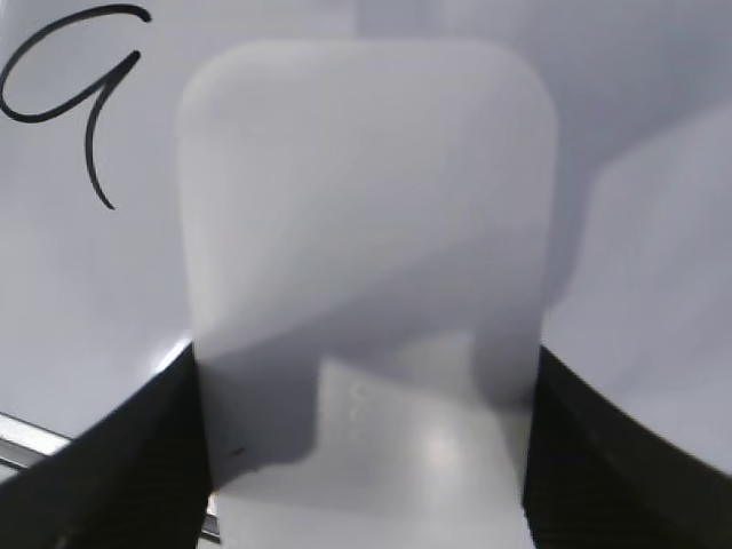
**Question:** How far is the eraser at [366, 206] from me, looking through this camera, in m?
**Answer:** 0.096 meters

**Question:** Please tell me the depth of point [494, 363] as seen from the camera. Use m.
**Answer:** 0.104 meters

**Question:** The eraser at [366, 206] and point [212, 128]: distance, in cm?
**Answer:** 2.8 centimeters

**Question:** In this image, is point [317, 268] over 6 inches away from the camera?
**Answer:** No

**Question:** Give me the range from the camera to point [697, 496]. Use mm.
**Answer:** 66 millimeters

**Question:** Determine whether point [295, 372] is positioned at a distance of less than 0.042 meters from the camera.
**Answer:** No

